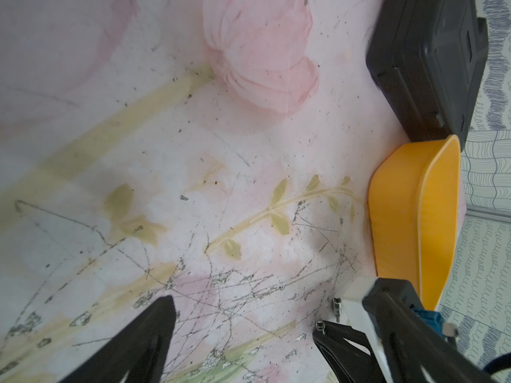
If the two vertical halves of the frame changed places, would the part of the black case at (427, 53) be found to the left of the centre line?
yes
After exchanging the two side halves of this picture, would the left half contain the part of the shallow yellow plastic storage box at (414, 182)?
yes
